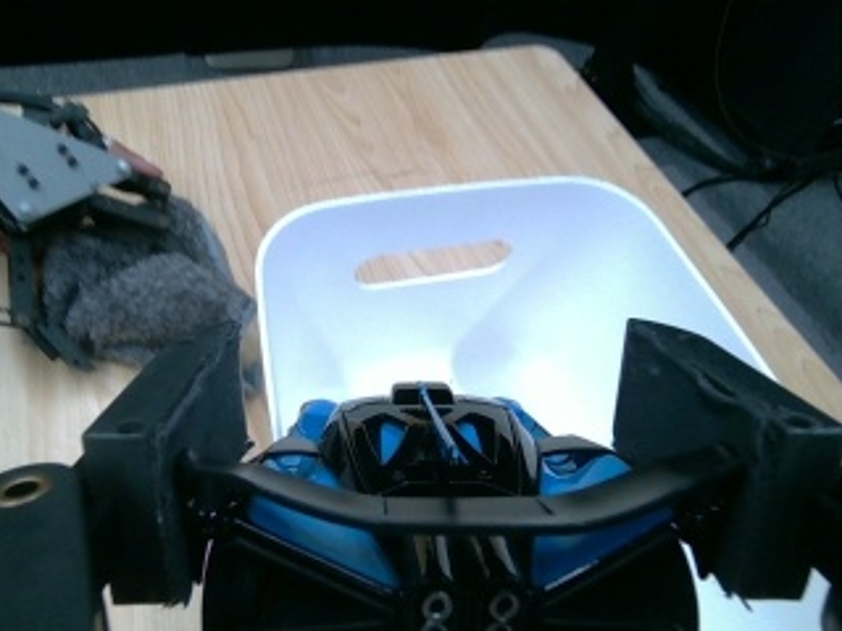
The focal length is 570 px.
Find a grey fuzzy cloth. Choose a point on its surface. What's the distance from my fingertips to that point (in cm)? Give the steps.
Where the fingertips would meet: pixel (425, 348), depth ≈ 11.2 cm
Grey fuzzy cloth: pixel (138, 285), depth ≈ 31.9 cm
Forward = object depth − fingertip depth = 31.9 − 11.2 = 20.7 cm
Right of the fingertips ≈ -14.4 cm
Down from the fingertips ≈ -2.3 cm
Total distance = √(forward² + right² + down²) = √(20.7² + (-14.4)² + (-2.3)²) = 25.3 cm
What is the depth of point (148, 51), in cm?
134.3
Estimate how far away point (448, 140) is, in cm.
50.8
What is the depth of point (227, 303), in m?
0.32
